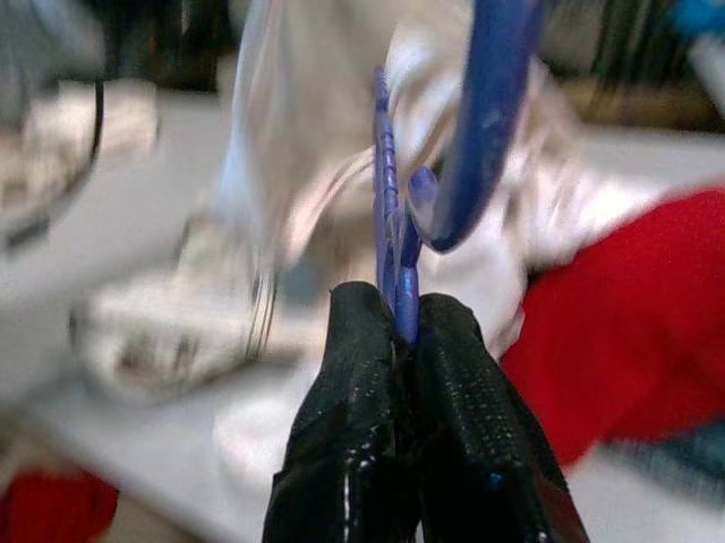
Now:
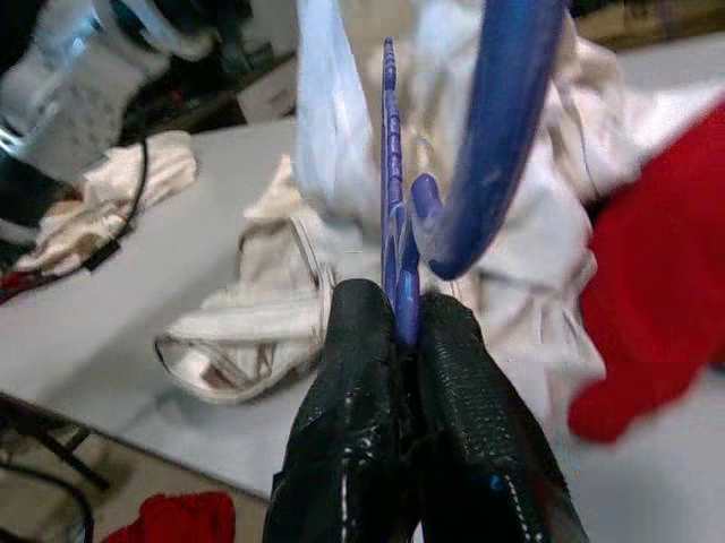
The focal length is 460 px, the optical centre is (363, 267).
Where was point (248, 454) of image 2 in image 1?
[146, 457]
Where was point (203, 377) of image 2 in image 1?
[114, 369]
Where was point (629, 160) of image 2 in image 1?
[569, 240]
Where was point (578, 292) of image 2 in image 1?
[501, 352]
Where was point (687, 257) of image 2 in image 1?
[600, 343]
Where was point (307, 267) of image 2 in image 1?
[248, 277]
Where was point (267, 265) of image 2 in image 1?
[208, 264]
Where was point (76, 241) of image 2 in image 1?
[5, 188]
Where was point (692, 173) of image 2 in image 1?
[619, 268]
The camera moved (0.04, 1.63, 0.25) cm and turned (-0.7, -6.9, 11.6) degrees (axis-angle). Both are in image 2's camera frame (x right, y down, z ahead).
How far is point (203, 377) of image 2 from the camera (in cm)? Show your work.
Match in image 1: (114, 369)
Lens distortion: small
Without the rotation = (114, 369) rotated by (0.7, 6.9, -11.6) degrees = (205, 398)
Shift in y = 398 − 377 = 21 px
Pixels from centre = 398 − 267 = 131 px
Depth = (focal length × move down − pixels from centre × move ahead) / shift = (460 × 1.63 − 131 × 0.25) / 21 = (749.8 − 32.75) / 21 = 717.05 / 21 = 34.1 cm
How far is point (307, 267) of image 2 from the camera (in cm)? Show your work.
Match in image 1: (248, 277)
Lens distortion: small
Without the rotation = (248, 277) rotated by (0.7, 6.9, -11.6) degrees = (309, 288)
Shift in y = 288 − 267 = 21 px
Pixels from centre = 288 − 267 = 21 px
Depth = (focal length × move down − pixels from centre × move ahead) / shift = (460 × 1.63 − 21 × 0.25) / 21 = (749.8 − 5.25) / 21 = 744.55 / 21 = 35.5 cm
